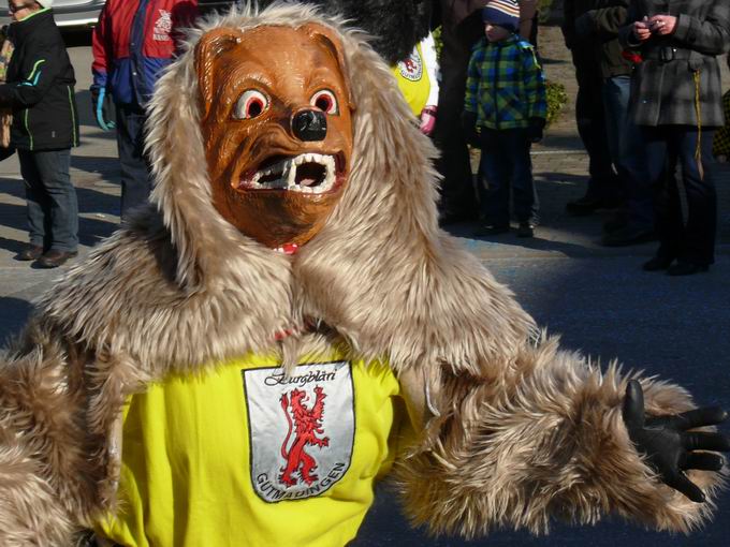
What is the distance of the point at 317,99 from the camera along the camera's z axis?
2.44 meters

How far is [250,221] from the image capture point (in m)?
2.40

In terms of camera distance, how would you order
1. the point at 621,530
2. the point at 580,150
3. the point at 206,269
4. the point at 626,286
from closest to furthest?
the point at 206,269 < the point at 621,530 < the point at 626,286 < the point at 580,150

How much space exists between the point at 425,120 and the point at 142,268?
12.5ft

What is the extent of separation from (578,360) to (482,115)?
5414mm

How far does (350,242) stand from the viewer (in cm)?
241

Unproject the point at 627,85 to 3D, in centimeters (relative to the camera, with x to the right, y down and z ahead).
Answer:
(161, -115, 766)

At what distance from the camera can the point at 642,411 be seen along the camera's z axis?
2.34 metres

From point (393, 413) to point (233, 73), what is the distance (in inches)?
30.1

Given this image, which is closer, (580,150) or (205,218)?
(205,218)

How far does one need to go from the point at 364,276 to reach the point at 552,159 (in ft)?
27.2

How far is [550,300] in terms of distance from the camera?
6703mm

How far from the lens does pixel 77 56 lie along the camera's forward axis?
648 inches

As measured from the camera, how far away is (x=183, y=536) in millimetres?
2416

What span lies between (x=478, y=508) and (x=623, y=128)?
5248 millimetres

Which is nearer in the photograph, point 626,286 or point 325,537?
point 325,537

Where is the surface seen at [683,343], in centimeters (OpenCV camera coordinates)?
(150, 33, 589)

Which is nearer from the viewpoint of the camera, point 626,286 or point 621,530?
point 621,530

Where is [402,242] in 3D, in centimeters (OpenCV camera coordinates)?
(7, -6, 243)

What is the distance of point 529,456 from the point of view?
8.05 ft

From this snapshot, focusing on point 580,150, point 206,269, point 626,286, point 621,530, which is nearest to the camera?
point 206,269

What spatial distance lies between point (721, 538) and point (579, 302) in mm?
2637

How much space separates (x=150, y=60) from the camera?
6.83 meters
